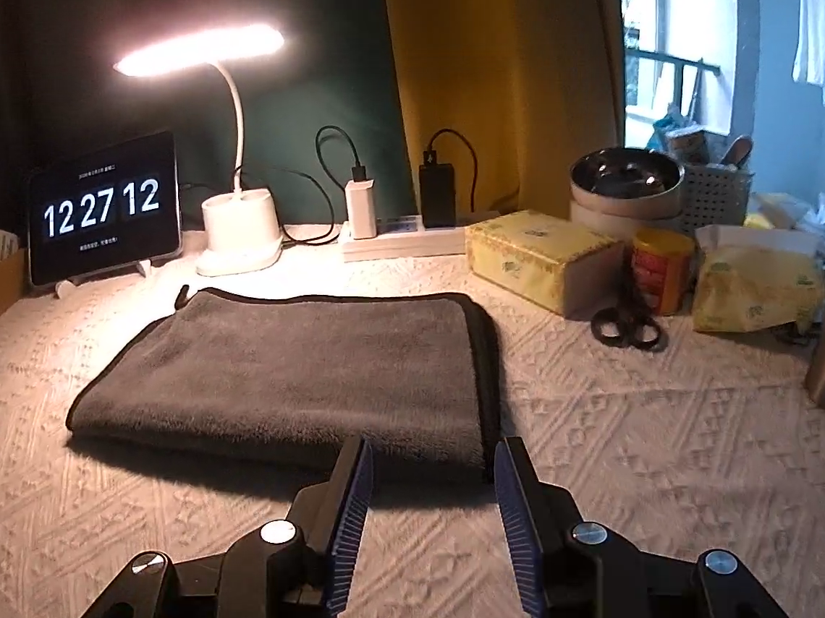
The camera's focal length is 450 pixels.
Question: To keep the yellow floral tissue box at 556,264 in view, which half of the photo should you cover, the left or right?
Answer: Left.

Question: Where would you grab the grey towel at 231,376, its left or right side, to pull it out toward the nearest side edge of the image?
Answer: Left.

